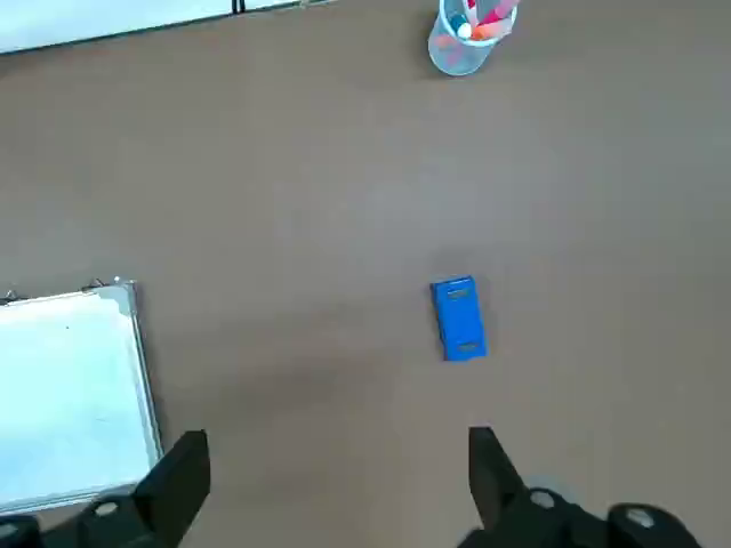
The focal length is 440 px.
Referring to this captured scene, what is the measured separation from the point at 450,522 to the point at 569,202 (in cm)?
48.6

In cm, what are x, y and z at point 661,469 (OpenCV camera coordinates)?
(42.5, 28.0, 63.3)

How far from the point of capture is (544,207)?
1.998 feet

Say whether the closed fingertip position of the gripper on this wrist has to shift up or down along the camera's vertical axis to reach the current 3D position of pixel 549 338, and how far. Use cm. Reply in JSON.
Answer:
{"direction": "down", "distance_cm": 3.3}

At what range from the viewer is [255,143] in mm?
601

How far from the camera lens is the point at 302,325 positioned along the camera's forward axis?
0.617 metres

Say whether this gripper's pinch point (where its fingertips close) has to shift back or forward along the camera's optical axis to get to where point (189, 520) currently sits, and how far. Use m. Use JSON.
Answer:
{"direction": "back", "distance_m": 0.035}

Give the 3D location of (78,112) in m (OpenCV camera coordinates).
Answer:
(-0.393, -0.223, 0.597)

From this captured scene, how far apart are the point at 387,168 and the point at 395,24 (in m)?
0.193

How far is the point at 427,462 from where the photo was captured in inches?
24.80

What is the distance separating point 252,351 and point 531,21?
592mm

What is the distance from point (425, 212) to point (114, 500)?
54.5 centimetres

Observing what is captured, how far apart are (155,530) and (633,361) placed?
2.212ft

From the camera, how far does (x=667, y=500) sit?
2.086ft

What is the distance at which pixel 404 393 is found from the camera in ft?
2.046

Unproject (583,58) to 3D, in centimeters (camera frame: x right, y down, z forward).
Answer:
(29.4, -29.6, 59.7)

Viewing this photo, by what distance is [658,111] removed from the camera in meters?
0.602

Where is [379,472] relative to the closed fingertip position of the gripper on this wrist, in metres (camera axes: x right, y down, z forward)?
(0.027, 0.226, 0.475)

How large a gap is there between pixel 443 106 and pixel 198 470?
1.878ft

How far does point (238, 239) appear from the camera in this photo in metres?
0.609

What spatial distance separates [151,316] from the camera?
615 millimetres

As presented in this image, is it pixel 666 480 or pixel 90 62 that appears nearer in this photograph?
pixel 90 62

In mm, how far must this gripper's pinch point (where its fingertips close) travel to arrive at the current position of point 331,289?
462
